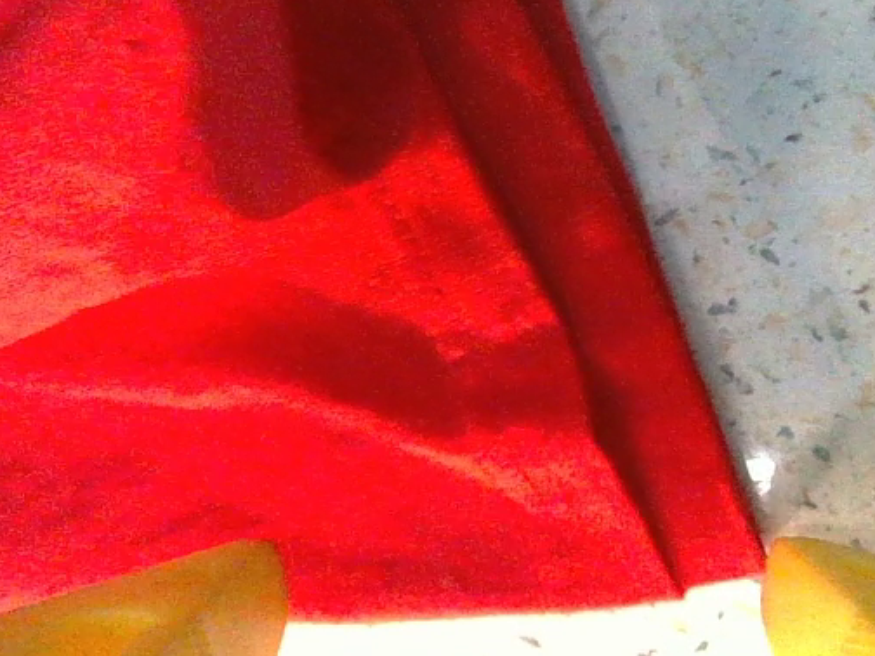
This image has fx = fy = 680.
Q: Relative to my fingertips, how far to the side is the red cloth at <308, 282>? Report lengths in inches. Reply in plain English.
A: That's 1.2 inches left.
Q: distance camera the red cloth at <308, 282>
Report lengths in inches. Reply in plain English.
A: I'd say 3.9 inches.
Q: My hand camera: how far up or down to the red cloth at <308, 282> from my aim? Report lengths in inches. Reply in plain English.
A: Go 1.3 inches up.
